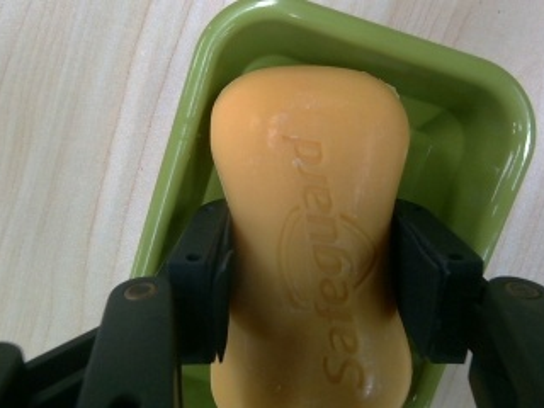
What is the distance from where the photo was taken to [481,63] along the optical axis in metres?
0.09

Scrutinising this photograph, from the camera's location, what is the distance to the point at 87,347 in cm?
6.7

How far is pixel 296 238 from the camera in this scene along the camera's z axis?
0.07m

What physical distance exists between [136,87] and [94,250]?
63mm

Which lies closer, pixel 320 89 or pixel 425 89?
pixel 320 89

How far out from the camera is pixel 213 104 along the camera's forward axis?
10.2cm

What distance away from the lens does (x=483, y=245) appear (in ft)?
0.32

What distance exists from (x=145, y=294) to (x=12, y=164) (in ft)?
0.34

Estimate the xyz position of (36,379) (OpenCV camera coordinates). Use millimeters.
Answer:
(-39, 29, 61)

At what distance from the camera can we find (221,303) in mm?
76

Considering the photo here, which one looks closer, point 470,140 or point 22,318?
point 470,140

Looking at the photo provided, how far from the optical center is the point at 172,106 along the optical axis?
13.2 centimetres

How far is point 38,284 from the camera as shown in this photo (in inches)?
5.57

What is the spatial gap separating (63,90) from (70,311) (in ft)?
0.27

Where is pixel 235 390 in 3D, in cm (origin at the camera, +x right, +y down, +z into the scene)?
(-0.8, 4.2, 8.4)

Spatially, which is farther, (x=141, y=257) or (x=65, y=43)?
(x=65, y=43)

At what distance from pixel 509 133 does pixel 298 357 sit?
7.7cm

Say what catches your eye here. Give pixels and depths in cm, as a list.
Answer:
- orange soap bar (310, 221): 7.4 cm
